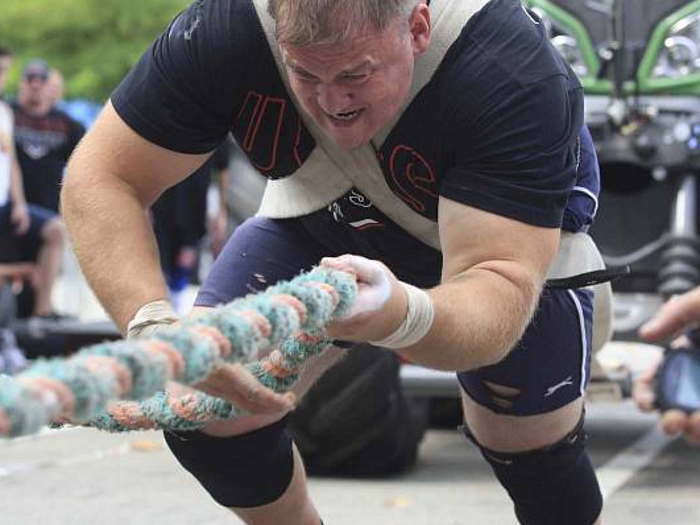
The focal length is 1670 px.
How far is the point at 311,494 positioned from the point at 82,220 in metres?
2.86

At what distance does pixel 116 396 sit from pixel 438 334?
870mm

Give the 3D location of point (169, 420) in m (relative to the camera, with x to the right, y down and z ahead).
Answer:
(-0.34, 0.30, 3.18)

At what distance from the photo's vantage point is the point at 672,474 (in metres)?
6.53

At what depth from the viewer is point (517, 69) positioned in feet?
10.3

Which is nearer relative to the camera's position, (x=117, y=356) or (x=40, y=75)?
(x=117, y=356)

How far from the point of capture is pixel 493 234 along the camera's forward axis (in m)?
3.03

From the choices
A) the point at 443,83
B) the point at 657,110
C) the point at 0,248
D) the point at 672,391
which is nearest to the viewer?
the point at 672,391

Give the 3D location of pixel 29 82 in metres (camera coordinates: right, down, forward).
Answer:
(-1.87, -1.05, 9.71)

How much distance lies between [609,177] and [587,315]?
10.3 feet

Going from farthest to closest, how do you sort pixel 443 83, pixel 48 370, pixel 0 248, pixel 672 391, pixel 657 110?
1. pixel 0 248
2. pixel 657 110
3. pixel 443 83
4. pixel 672 391
5. pixel 48 370

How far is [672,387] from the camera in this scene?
268 cm

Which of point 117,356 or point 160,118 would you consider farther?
point 160,118

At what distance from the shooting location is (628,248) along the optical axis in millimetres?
6579

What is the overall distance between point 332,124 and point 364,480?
341cm

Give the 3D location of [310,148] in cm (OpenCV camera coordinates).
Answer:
(-8, -23, 339)

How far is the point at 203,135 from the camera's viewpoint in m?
3.34

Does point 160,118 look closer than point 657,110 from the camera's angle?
Yes

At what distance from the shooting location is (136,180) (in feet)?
10.9

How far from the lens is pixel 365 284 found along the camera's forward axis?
2.61m

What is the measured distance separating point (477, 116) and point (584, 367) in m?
0.73

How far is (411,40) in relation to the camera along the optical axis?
3.08m

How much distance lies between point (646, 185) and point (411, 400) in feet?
4.27
